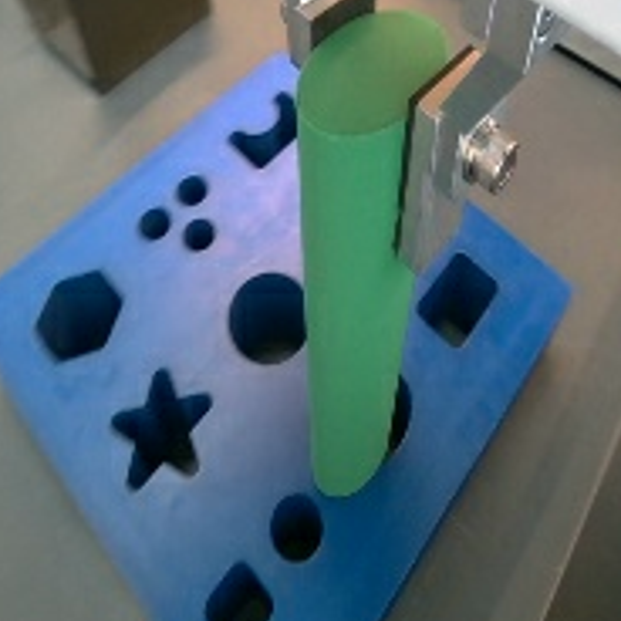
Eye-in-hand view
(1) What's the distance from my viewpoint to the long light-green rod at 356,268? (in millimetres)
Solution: 143 millimetres
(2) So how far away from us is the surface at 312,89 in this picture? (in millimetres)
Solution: 122 millimetres
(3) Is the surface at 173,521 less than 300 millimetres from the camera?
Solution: yes
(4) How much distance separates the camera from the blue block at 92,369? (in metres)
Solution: 0.267 metres
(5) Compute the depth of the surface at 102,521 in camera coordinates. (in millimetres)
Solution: 235 millimetres
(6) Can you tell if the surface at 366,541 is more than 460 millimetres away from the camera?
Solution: no
